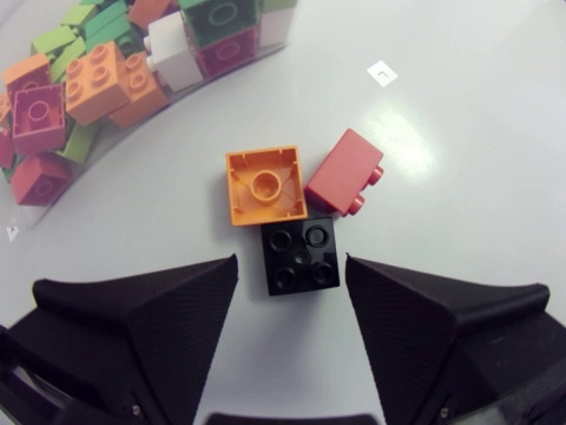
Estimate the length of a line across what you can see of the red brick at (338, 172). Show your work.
True size ≈ 2.0 cm
Edges: (322, 161), (362, 190)
Size in the image = sqrt((362 - 322)^2 + (190 - 161)^2) = 49 px
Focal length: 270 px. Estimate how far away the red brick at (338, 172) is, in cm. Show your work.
Depth = focal length * true size / size in the image = 270 * 2.0 / 49 = 11.0 cm
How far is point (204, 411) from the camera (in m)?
0.11
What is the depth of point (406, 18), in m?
0.16
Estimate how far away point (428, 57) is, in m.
0.15
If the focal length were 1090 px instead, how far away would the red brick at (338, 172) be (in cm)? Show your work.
Depth = focal length * true size / size in the image = 1090 * 2.0 / 49 = 44.5 cm
